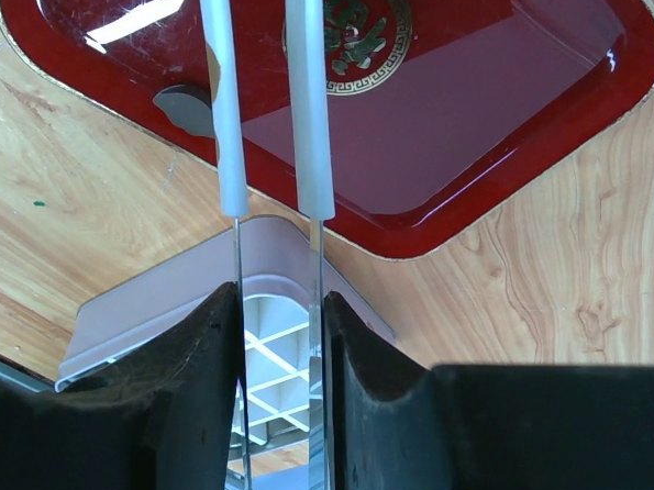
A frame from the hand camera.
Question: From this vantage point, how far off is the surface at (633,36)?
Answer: 21.0 cm

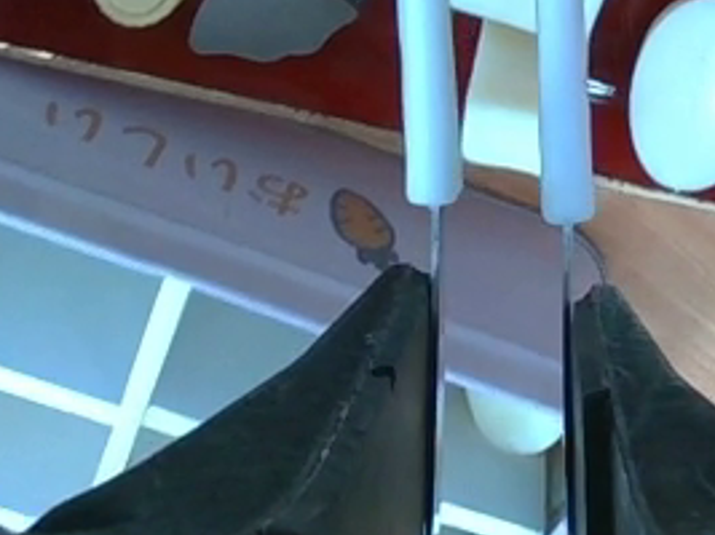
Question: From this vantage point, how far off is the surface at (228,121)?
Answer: 24.5 cm

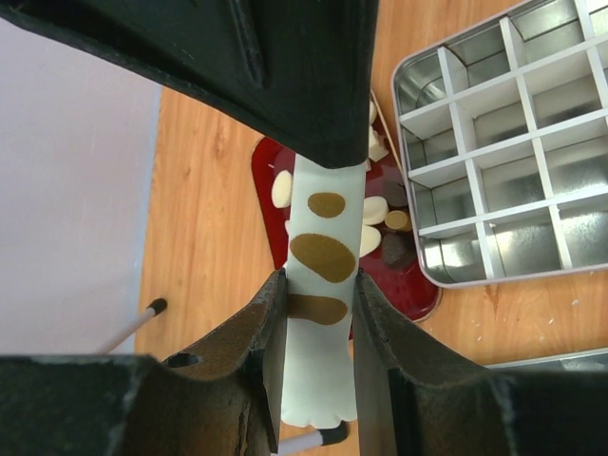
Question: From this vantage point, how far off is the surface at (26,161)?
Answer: 51.6 cm

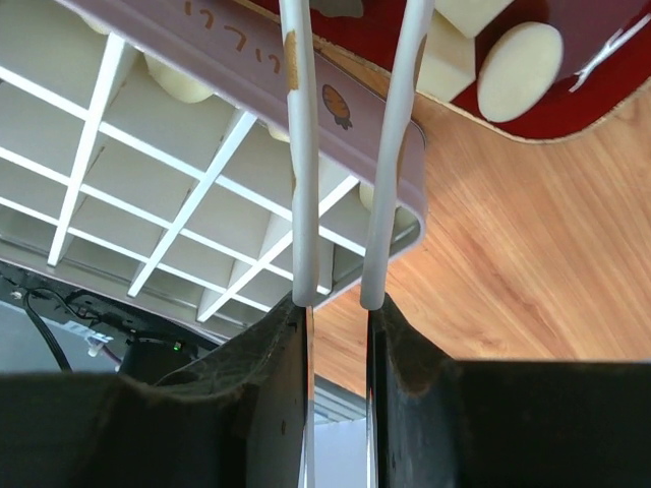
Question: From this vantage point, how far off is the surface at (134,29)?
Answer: 13.4 cm

